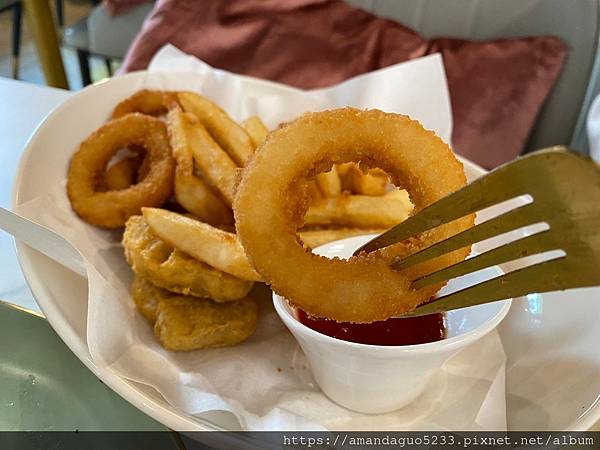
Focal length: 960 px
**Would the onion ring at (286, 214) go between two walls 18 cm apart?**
yes

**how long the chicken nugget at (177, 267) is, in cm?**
approx. 5.1 cm

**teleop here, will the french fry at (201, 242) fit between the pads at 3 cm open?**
yes

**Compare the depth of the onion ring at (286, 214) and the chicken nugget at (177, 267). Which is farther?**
the chicken nugget

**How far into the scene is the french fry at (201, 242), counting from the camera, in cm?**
approx. 36.6 cm

